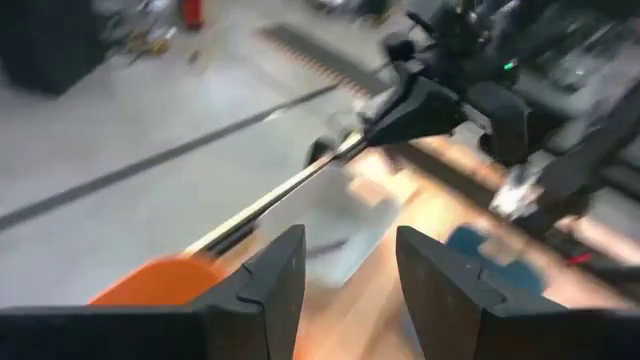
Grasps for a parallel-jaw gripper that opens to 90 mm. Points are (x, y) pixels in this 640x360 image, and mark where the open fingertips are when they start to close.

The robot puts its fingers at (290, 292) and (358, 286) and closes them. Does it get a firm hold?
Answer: Yes

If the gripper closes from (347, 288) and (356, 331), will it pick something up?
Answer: No

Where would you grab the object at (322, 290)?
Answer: [[298, 295], [352, 292]]

